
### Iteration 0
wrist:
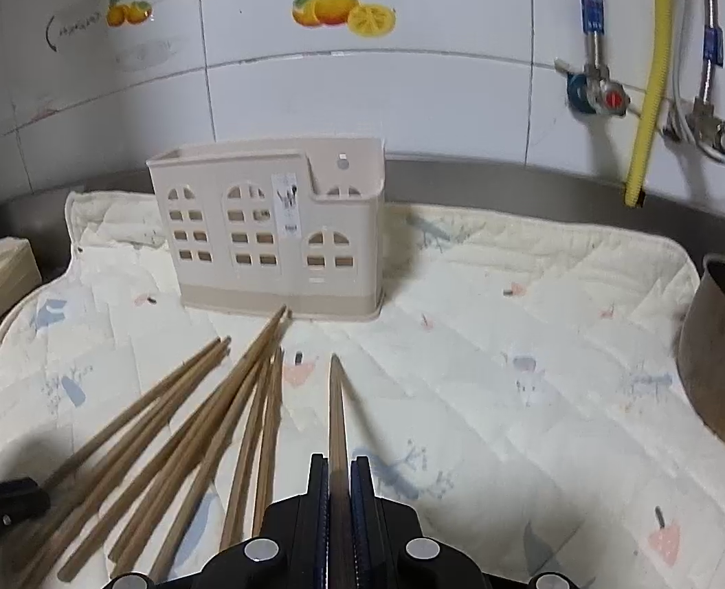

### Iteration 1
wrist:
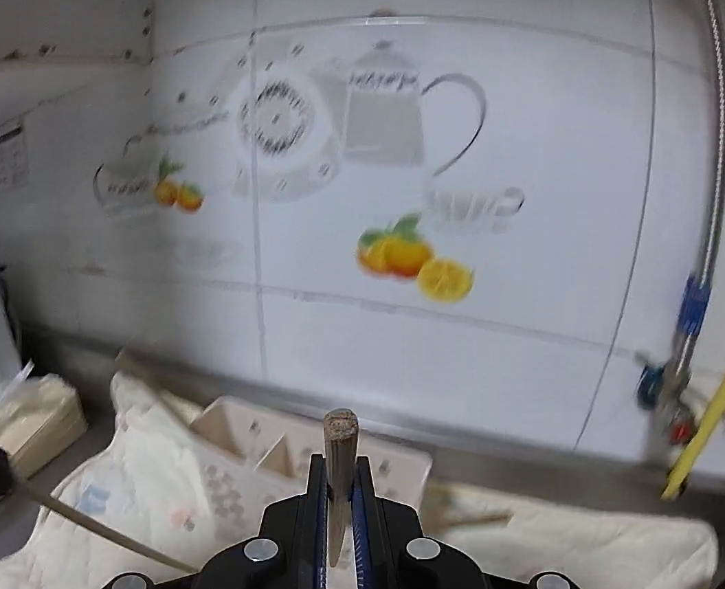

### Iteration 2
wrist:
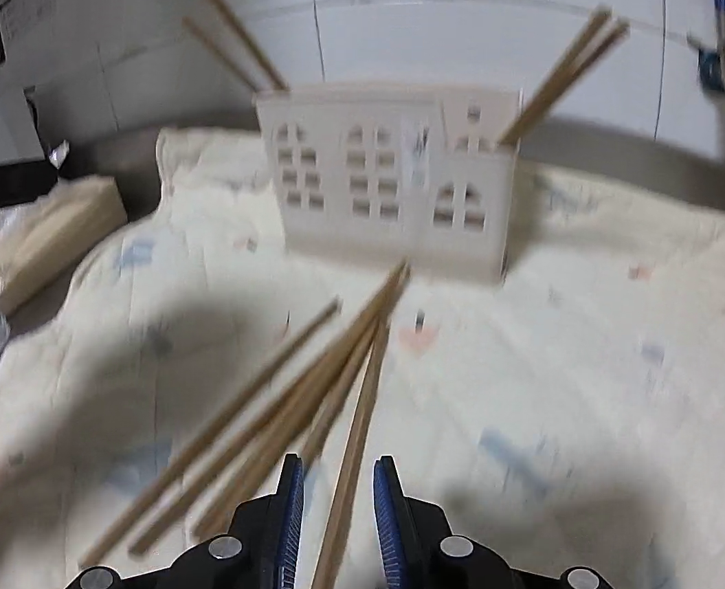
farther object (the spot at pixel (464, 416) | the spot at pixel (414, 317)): the spot at pixel (414, 317)
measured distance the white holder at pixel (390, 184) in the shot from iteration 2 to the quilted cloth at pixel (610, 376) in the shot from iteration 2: 195 mm
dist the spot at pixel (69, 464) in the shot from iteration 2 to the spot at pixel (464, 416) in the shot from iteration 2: 238 mm
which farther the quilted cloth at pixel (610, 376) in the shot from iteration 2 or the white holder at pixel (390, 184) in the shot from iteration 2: the white holder
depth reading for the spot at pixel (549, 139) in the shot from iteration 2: 338 mm
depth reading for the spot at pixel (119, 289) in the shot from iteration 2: 351 mm
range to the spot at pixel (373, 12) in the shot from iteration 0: 346 mm
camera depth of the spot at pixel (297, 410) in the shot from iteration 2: 221 mm
